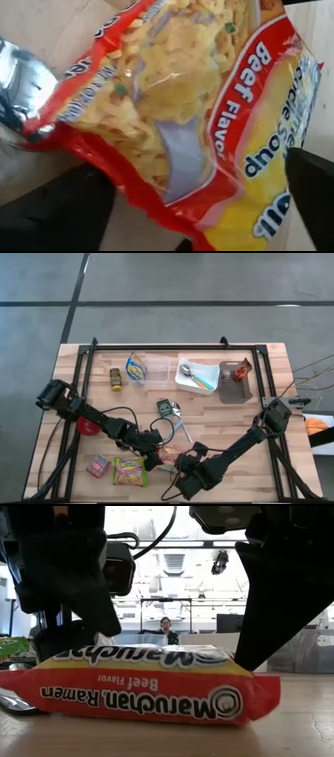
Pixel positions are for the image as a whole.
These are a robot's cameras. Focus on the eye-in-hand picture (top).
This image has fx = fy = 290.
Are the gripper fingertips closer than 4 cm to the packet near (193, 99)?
yep
